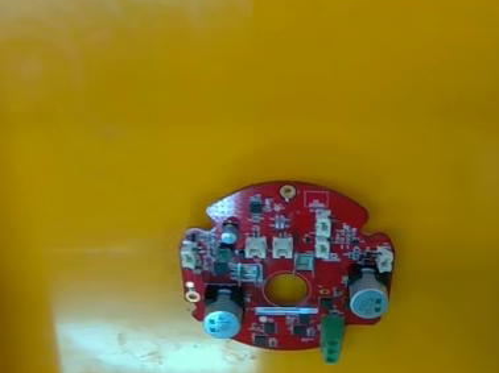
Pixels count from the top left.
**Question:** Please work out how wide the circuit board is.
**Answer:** 0.088 m

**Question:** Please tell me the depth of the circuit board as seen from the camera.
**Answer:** 0.212 m

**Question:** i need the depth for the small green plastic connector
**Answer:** 0.233 m

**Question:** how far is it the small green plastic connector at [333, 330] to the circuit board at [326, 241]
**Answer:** 0.047 m

